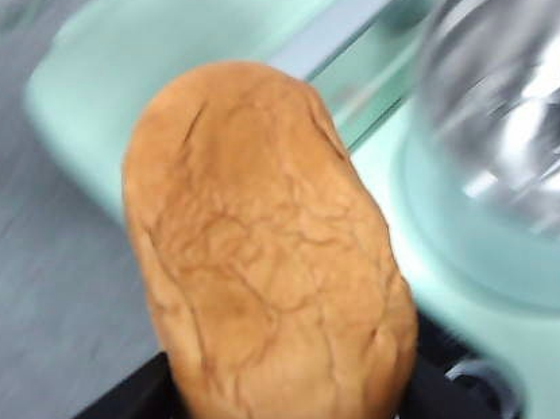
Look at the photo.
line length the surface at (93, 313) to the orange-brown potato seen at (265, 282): 30.4 cm.
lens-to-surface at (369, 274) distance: 10.8 cm.
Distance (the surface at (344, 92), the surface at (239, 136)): 22.8 cm.
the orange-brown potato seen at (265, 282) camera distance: 10.4 cm.
